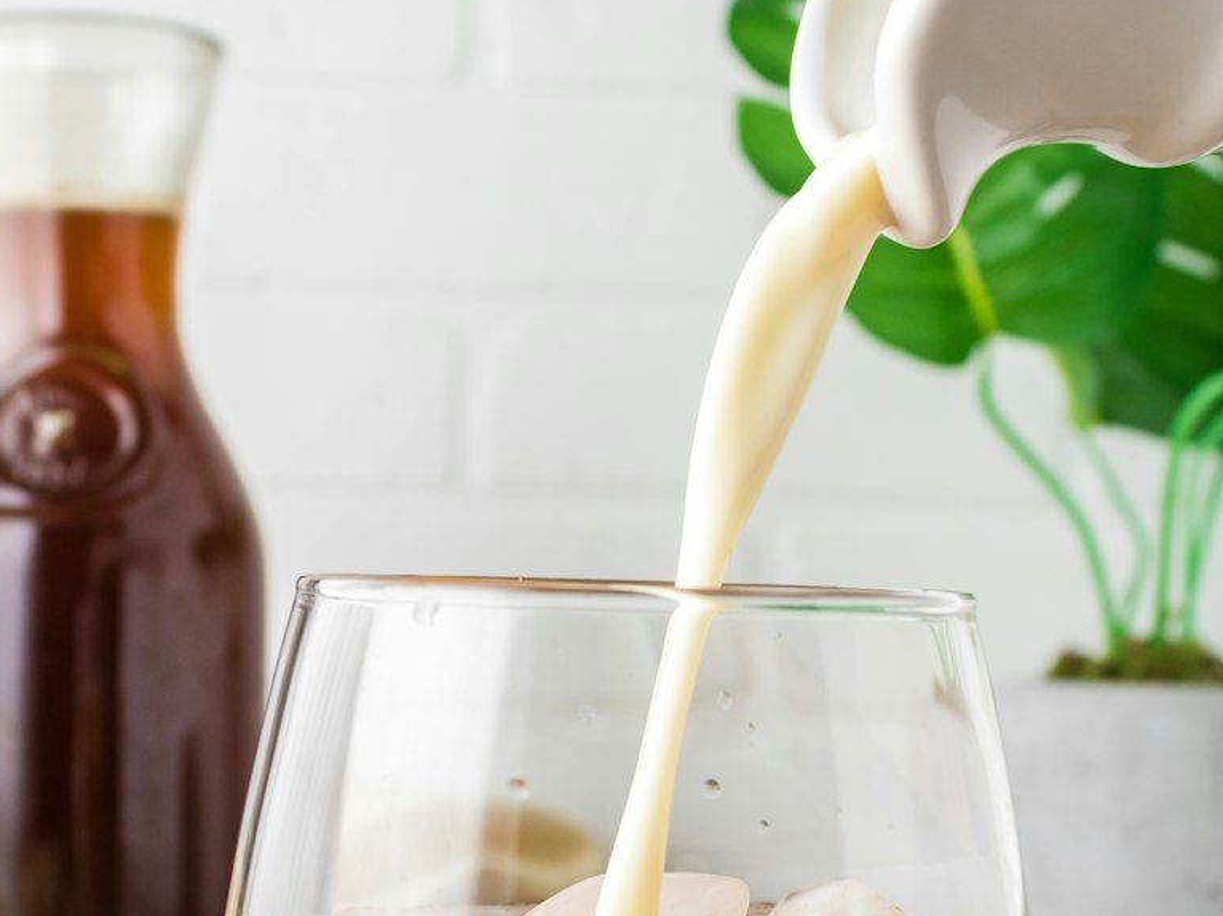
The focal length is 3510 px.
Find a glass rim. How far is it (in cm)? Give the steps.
Location: (634, 592)
Edges: (300, 588), (969, 602)
Size in the image = √((969 − 300)² + (602 − 588)²) = 669 px
Actual size ≈ 7.4 cm
Distance from the camera = focal length × actual size ÷ size in the image = 3510 × 7.4 ÷ 669 = 38.8 cm
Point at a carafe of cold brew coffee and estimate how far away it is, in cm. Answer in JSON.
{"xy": [66, 572], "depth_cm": 70.9}
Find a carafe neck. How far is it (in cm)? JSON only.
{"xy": [80, 284], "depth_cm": 73.4}
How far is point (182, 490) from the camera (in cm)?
72.7
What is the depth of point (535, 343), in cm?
101.9
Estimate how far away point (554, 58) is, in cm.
101.2
